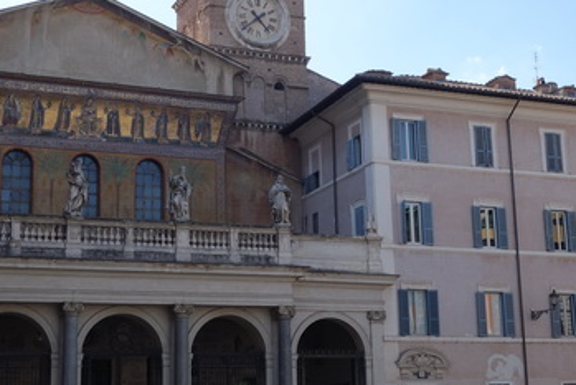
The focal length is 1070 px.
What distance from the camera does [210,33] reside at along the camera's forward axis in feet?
153

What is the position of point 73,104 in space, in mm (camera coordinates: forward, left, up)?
(33188, 6660, 2719)

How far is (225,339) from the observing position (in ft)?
111

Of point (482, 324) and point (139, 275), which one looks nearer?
point (139, 275)

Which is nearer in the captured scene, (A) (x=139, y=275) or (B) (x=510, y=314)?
(A) (x=139, y=275)

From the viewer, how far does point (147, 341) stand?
3191 cm

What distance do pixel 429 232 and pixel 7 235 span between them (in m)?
13.6

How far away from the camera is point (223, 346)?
33.9m

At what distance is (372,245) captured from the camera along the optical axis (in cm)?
3301

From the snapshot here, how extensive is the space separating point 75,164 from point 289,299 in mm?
7136

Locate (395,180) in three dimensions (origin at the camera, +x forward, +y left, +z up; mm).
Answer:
(34572, -3459, 378)

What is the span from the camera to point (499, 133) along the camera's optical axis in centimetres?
3677

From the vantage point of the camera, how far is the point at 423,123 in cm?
3561

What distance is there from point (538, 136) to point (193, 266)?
1439 centimetres

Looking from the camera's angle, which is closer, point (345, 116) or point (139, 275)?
point (139, 275)

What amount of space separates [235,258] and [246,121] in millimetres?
11812

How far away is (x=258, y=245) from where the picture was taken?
31044 millimetres

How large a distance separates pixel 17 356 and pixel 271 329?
7.19 meters

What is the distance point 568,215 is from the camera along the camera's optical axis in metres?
37.0

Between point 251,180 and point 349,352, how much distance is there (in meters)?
7.13

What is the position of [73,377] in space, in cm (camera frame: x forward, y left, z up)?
(2780, 556, -478)
